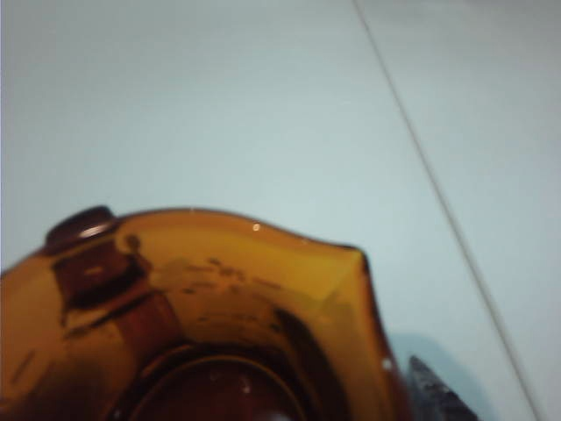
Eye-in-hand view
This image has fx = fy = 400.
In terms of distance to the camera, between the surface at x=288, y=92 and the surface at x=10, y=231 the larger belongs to the surface at x=288, y=92.
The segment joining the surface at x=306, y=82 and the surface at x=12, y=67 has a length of 5.3 inches.
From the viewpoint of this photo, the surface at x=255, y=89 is 6.9 inches away.
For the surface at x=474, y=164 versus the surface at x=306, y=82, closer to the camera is the surface at x=474, y=164.
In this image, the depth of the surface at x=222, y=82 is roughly 7.0 inches.
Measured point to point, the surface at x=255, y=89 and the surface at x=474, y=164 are 3.7 inches apart.
